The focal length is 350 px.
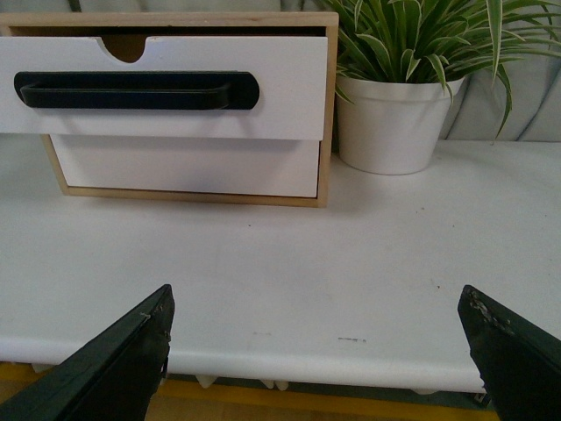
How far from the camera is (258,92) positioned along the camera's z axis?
27.7cm

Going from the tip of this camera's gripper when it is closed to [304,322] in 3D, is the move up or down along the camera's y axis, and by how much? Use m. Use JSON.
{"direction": "down", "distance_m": 0.063}

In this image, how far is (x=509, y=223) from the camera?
397mm

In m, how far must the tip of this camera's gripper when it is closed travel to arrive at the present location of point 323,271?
0.232

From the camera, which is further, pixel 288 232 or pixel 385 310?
pixel 288 232

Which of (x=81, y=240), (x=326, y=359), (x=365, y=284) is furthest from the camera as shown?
(x=81, y=240)

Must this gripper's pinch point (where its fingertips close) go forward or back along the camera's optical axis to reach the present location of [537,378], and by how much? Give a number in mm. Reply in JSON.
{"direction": "back", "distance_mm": 27}

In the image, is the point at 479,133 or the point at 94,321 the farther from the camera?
the point at 479,133

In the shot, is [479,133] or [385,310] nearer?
[385,310]

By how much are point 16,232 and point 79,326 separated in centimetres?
19.4

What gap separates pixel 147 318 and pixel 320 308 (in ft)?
0.733

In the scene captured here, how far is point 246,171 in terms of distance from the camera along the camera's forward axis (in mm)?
410

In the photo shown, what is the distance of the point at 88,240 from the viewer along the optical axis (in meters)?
0.377

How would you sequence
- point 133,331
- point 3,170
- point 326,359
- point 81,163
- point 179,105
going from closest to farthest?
point 133,331, point 326,359, point 179,105, point 81,163, point 3,170

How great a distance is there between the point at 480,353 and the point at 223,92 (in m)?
0.241

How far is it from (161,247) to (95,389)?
31.3 cm

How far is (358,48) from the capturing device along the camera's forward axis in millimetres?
439

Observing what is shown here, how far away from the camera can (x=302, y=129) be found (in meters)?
0.292

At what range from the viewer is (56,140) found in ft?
1.363

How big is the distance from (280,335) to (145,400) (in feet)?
0.625

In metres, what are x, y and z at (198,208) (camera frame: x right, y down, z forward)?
(-0.101, -0.008, 0.430)

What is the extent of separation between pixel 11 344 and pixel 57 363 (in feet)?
0.131

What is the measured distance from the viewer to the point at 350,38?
44.2cm

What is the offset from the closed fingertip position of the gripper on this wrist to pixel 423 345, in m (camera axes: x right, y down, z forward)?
(0.098, 0.074, 0.156)

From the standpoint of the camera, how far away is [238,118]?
11.57 inches

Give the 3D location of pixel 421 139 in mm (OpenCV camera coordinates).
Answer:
(192, -102, 474)

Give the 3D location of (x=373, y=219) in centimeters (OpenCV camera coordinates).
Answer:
(10.8, 0.6, 40.6)
